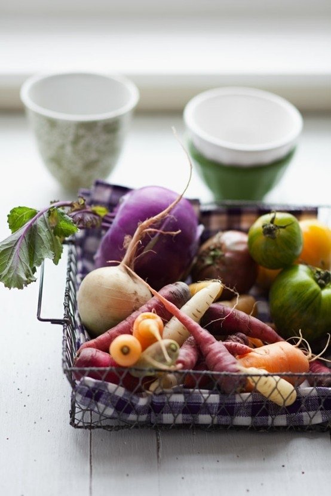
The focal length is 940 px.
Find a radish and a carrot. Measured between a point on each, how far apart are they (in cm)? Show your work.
Radish: at (120, 281), depth ≈ 89.2 cm
Carrot: at (207, 347), depth ≈ 84.4 cm
Difference across the image ≈ 9.9 cm
Depth difference = 89.2 − 84.4 = 4.8 cm
Total distance = √(difference across the image² + depth difference²) = √(9.9² + 4.8²) = 11.0 cm
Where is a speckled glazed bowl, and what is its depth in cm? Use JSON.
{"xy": [79, 122], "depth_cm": 107.9}
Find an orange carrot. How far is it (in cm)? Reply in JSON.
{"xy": [278, 360], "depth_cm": 86.5}
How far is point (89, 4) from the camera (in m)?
1.39
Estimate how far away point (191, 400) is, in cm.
83.7
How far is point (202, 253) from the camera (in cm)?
99.0
